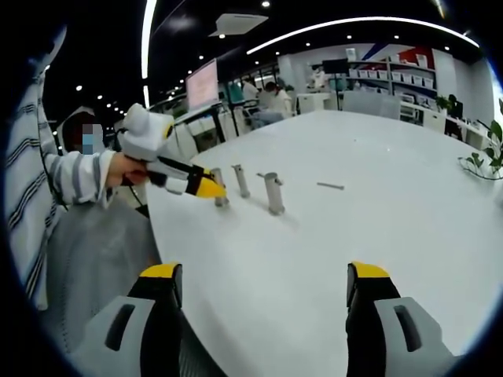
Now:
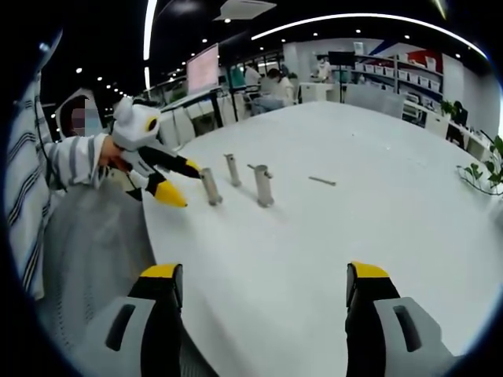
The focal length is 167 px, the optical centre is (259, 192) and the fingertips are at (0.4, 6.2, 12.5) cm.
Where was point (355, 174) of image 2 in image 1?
[361, 177]
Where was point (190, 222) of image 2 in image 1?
[200, 233]
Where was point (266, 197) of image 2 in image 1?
[276, 205]
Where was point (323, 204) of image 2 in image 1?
[333, 208]
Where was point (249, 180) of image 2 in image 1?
[259, 189]
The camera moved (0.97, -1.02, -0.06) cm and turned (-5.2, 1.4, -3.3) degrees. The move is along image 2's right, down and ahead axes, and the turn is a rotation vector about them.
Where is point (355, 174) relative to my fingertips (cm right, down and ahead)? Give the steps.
In image 1: (361, 177)
Lens distortion: too large to triangulate
Depth: about 29.3 cm
Right of the camera: about 19.2 cm
Down from the camera: about -3.5 cm
From the fingertips = (right, down, depth) - fingertips = (19.2, -3.5, 29.3) - (0.4, 6.2, 12.5) = (18.8, -9.7, 16.8) cm
Between the fingers? no
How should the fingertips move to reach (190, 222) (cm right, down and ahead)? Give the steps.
In image 1: (200, 233)
Lens distortion: small
Corrected for the turn = (200, 233) rotated by (5.2, -1.4, 3.3) degrees = (195, 214)
Parallax in y = 214 - 222 = -8 px, too small to triangulate
Depth: about 25.6 cm
Right of the camera: about -11.3 cm
Down from the camera: about 5.0 cm
From the fingertips = (right, down, depth) - fingertips = (-11.3, 5.0, 25.6) - (0.4, 6.2, 12.5) = (-11.7, -1.2, 13.1) cm
Between the fingers? no
